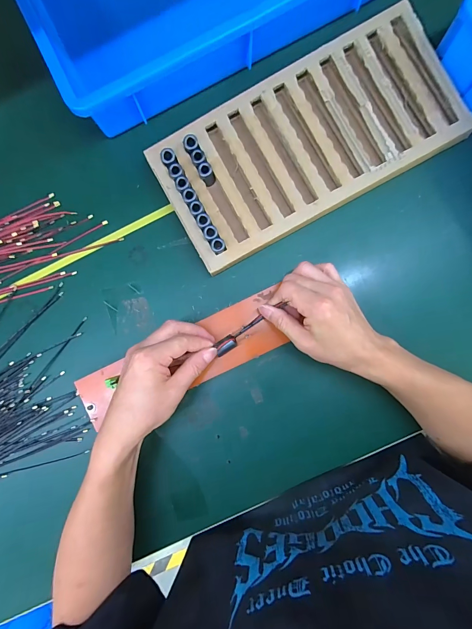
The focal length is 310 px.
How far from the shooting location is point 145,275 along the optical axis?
0.404 metres

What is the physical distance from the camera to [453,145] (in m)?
0.393

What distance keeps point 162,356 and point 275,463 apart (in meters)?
0.214

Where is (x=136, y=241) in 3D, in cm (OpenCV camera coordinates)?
(-13.2, -9.5, 40.5)

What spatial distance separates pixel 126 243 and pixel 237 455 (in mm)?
313

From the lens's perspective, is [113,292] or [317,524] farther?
[113,292]

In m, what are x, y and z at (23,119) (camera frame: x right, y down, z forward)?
(-0.303, -0.277, 0.445)

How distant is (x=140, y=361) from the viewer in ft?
0.977

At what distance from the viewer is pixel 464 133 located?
380 mm

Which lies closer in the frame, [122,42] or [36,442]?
[36,442]

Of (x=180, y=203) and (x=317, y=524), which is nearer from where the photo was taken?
(x=317, y=524)

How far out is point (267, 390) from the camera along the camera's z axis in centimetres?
38.8

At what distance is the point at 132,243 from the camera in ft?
1.331

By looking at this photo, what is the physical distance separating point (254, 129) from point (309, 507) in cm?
44.7

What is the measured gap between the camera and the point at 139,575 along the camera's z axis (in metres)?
0.333

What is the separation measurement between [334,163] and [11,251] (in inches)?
16.80

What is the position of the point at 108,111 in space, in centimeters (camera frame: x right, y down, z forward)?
(-14.8, -23.4, 36.4)

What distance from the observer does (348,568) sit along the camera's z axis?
8.89 inches

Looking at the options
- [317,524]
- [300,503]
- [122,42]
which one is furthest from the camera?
[122,42]

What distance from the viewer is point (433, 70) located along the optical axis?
0.379 metres

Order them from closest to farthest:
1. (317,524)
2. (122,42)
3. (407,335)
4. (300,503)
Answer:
(317,524)
(300,503)
(407,335)
(122,42)

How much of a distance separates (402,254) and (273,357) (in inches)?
8.32

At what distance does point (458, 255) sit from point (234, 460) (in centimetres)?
38.4
